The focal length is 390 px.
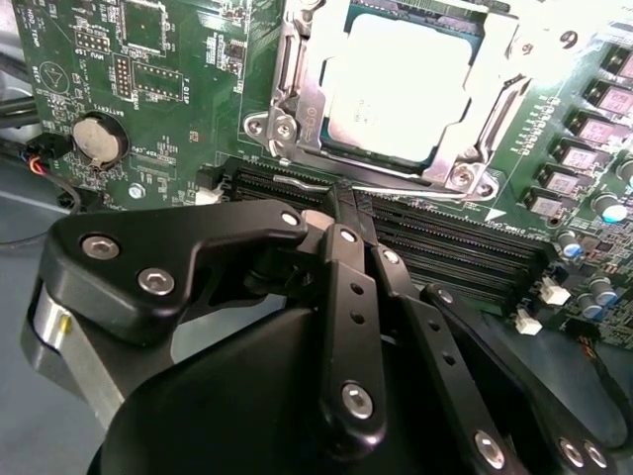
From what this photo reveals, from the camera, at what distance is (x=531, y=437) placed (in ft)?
0.262

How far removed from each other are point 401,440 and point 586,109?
12.7 centimetres

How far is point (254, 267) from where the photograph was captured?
4.20 inches

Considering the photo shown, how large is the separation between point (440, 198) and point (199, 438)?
131 millimetres

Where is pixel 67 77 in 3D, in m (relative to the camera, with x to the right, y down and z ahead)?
(-0.100, -0.064, 0.156)

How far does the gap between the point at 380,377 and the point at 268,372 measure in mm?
20

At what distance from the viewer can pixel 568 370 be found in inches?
6.89

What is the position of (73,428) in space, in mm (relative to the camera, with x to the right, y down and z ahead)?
(-74, 59, 119)

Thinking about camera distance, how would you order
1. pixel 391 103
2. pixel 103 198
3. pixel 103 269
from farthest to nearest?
pixel 103 198
pixel 391 103
pixel 103 269

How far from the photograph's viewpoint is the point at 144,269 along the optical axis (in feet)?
0.236

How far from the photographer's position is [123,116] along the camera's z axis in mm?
162

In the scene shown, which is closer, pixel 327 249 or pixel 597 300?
pixel 327 249

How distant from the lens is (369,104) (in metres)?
0.135

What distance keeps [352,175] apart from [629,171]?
0.098 metres

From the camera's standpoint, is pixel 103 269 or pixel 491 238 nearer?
pixel 103 269

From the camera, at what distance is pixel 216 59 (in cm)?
14.2

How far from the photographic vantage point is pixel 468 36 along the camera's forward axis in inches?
4.70

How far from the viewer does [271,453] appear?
5.7 centimetres

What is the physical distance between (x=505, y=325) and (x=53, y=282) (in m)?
0.187

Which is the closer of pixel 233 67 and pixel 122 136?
pixel 233 67

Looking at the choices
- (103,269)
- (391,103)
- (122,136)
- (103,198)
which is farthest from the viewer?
(103,198)

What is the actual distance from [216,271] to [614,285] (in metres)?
0.174

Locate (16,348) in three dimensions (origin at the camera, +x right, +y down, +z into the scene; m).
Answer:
(-0.104, 0.039, 0.135)
